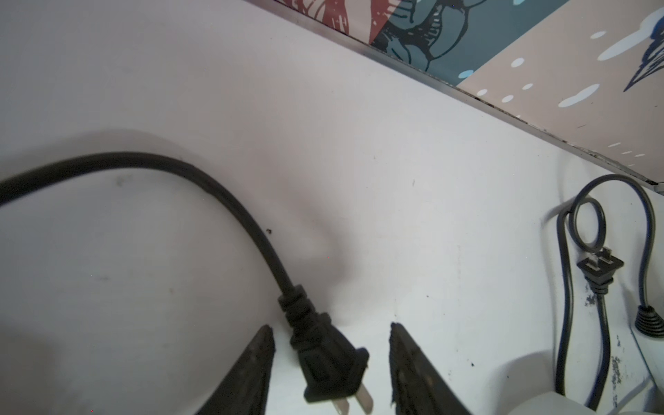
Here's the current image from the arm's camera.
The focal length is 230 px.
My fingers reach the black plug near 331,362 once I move 0.000m right, 0.001m down and 0.010m back.
